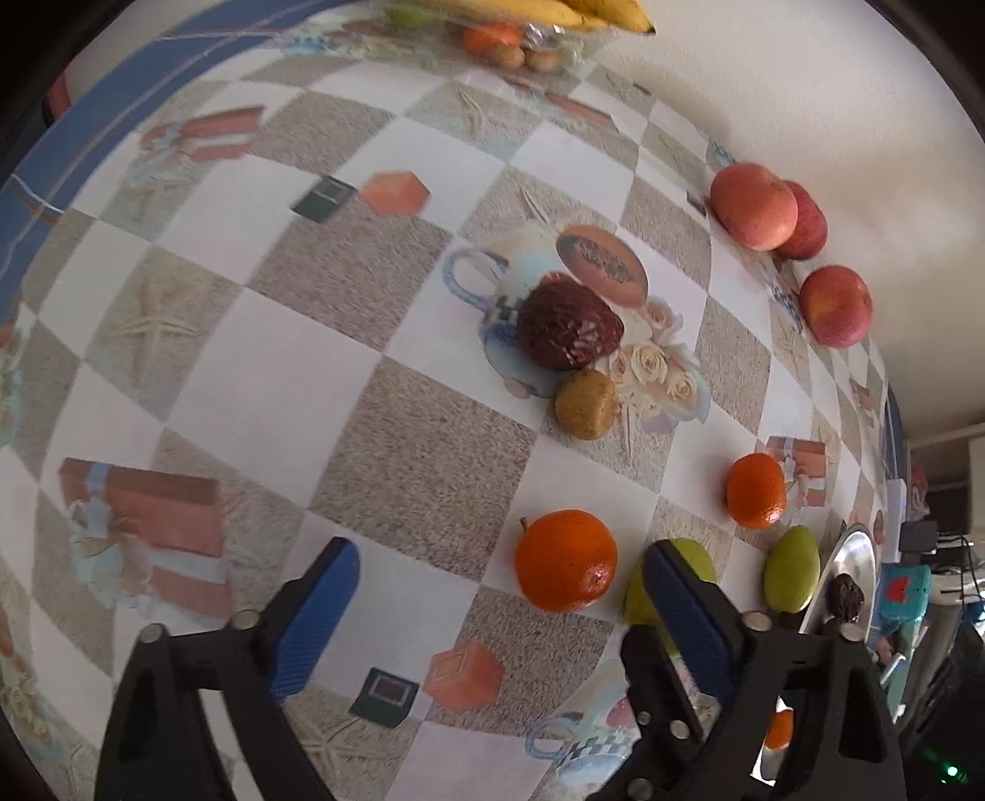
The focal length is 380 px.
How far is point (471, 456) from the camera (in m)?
0.14
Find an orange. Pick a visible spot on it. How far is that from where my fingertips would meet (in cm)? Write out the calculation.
Where the fingertips would meet: at (497, 531), depth ≈ 13.1 cm
Orange: at (566, 557), depth ≈ 11.0 cm
Ahead = object depth - fingertip depth = 11.0 - 13.1 = -2.1 cm
Right of the fingertips ≈ 2.1 cm
Down from the fingertips ≈ 0.3 cm
Straight-line distance = sqrt(ahead^2 + right^2 + down^2) = sqrt((-2.1)^2 + 2.1^2 + 0.3^2) = 3.0 cm
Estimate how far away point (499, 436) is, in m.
0.14
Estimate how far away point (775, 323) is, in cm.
21.1
